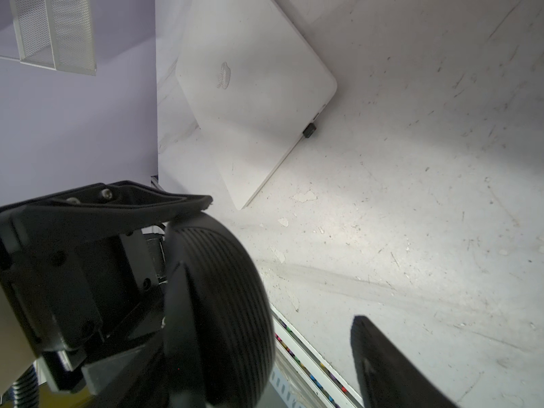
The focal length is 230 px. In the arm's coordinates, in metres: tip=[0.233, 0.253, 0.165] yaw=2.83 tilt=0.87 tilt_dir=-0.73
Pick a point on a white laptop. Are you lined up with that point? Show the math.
White laptop: pixel (257, 84)
Spot straight below the gripper: (398, 243)
Offset right in the picture ≈ -0.165 m
Offset up in the picture ≈ 0.153 m
Picture right, in the arm's axes = (cos(yaw), sin(yaw)) = (cos(2.83), sin(2.83)) = (-0.952, 0.307)
Picture up, in the arm's axes = (-sin(yaw), cos(yaw)) = (-0.307, -0.952)
Move = offset right × picture right + offset up × picture up = -0.165 × (-0.952, 0.307) + 0.153 × (-0.307, -0.952) = (0.110, -0.196) m
Goal = tip + move = (0.233, 0.253) + (0.110, -0.196) = (0.343, 0.057) m
Distance to move = √(0.110² + (-0.196)²) = 0.225 m
Lined up (within 0.02 m)? 0.225 ≥ 0.02, so no
